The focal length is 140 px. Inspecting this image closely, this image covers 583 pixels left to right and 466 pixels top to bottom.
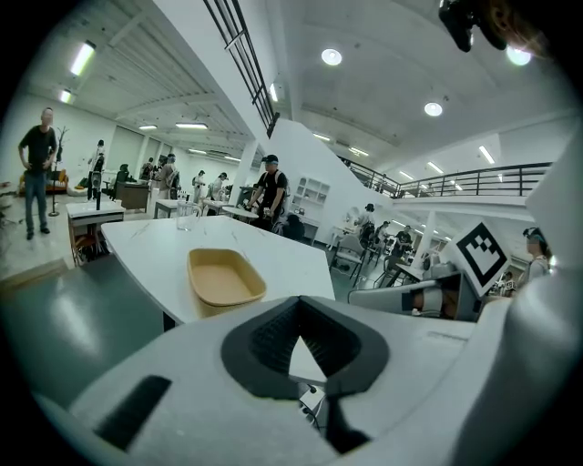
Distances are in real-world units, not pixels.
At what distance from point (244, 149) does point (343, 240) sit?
11.180 ft

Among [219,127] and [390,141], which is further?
[390,141]

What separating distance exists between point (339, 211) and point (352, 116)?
190.88 inches

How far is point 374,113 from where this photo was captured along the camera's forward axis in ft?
13.632

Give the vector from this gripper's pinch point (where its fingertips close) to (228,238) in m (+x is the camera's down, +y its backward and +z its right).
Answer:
(-0.030, -0.412, -0.273)

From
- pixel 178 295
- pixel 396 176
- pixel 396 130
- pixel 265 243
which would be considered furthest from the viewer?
pixel 396 176

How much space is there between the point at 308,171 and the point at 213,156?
3984 millimetres

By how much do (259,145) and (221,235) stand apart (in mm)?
4048

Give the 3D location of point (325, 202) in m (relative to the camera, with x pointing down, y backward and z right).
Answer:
(-0.928, -4.185, 0.981)

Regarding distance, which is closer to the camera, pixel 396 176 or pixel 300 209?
pixel 300 209

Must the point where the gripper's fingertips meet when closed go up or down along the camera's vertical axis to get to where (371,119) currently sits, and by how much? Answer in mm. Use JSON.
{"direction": "up", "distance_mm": 5038}

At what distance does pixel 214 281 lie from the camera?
0.821 ft

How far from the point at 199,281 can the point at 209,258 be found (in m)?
0.062

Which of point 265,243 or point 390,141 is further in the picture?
point 390,141

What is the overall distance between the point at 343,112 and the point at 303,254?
7.300 meters

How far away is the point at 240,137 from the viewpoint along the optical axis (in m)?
3.682

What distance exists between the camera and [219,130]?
3533 mm

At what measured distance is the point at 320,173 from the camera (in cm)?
409.4

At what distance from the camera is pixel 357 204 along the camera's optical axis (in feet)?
13.877

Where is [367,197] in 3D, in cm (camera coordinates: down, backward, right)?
(-117.6, -421.2, 244.7)

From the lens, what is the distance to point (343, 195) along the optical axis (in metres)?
4.176

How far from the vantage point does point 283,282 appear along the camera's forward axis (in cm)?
35.0

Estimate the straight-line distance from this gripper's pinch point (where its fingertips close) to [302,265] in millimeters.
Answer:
408

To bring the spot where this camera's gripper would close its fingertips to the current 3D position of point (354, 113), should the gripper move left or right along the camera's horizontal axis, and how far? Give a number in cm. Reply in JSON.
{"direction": "right", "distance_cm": 265.9}

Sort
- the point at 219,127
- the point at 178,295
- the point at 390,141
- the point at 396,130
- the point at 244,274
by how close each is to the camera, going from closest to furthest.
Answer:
the point at 178,295 → the point at 244,274 → the point at 219,127 → the point at 396,130 → the point at 390,141

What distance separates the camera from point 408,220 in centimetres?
540.8

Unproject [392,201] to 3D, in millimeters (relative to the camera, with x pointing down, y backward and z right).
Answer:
(-1378, -5363, 4398)
